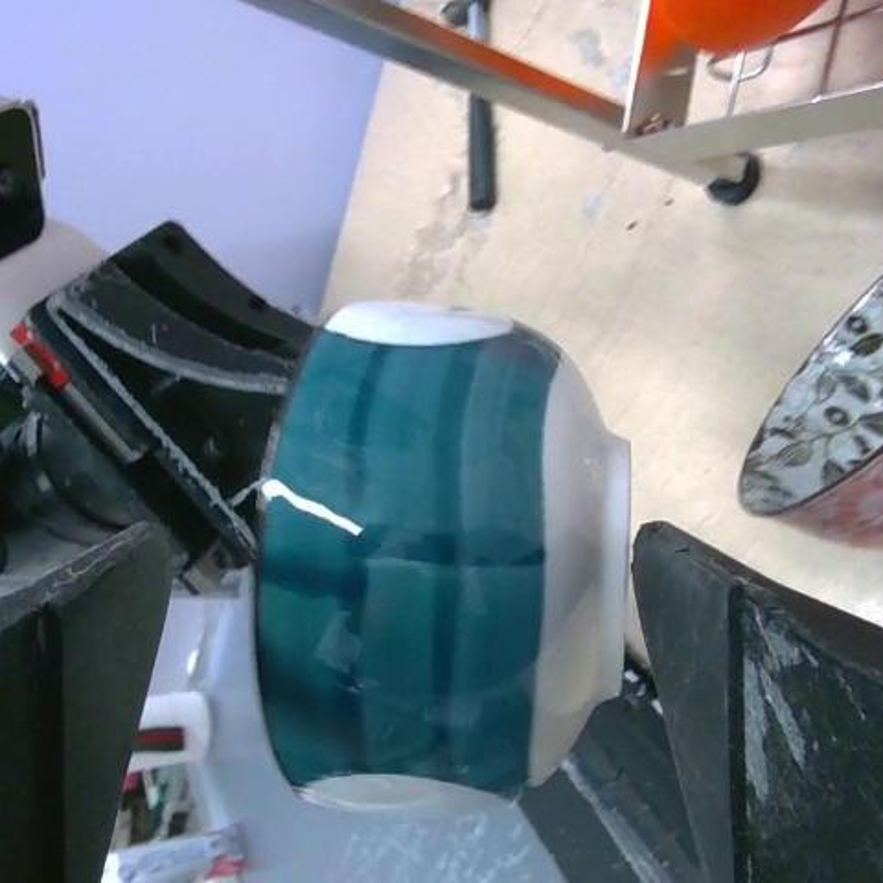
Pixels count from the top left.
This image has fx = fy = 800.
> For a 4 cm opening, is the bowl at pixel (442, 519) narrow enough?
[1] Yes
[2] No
[2] No
